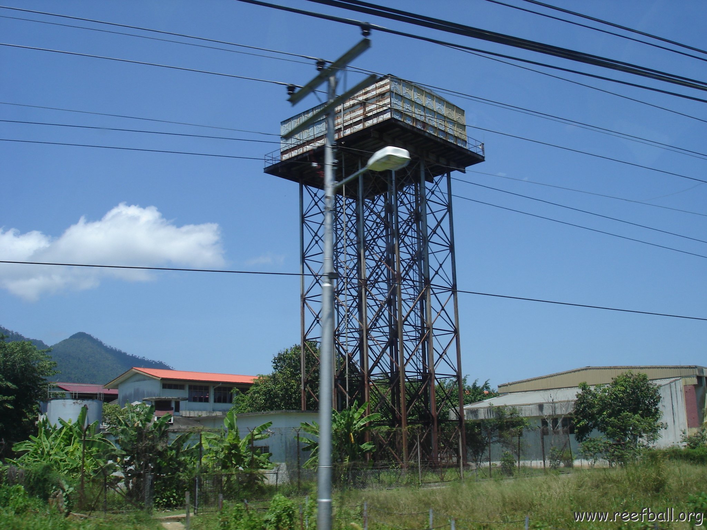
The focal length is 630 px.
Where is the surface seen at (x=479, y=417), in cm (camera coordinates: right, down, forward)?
(940, 1139, 4712)

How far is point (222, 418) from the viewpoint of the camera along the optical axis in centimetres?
3431

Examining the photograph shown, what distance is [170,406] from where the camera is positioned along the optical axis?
194 feet

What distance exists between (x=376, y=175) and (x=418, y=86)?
17.5 ft

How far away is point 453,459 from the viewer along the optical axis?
33.7 meters

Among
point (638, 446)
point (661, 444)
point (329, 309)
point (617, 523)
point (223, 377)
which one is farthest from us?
point (223, 377)

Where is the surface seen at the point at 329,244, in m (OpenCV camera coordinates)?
(-0.39, -0.33, 10.04)

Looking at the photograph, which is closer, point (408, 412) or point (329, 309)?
point (329, 309)

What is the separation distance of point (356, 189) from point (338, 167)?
2.31 meters

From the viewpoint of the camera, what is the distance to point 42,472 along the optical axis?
1986 centimetres

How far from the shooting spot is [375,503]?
18.8 metres

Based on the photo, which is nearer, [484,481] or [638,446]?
[484,481]

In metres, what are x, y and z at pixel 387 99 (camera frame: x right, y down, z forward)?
(1.71, -8.36, 31.78)

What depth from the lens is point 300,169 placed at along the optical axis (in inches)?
1399

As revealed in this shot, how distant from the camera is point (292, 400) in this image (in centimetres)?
4694

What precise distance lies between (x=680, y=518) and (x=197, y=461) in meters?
16.3

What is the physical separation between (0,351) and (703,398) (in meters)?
47.7

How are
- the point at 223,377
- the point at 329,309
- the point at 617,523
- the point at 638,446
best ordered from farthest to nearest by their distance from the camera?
the point at 223,377
the point at 638,446
the point at 617,523
the point at 329,309

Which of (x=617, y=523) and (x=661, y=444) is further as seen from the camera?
(x=661, y=444)

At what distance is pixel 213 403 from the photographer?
63.7 metres

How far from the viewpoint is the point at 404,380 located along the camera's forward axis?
31.8m

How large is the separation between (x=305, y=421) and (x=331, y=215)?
23.1 metres

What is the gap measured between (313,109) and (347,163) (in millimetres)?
3781
